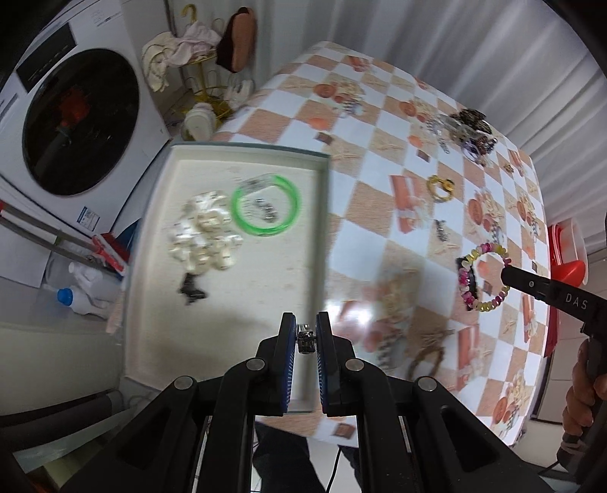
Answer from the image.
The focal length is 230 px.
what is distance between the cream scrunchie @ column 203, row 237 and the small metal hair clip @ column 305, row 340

5.9 in

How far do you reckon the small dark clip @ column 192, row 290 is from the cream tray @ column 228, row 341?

2.6 in

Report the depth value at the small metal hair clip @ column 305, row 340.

5.0 in

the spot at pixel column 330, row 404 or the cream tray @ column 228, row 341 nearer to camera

the spot at pixel column 330, row 404

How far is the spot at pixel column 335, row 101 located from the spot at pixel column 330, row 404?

17.1 in

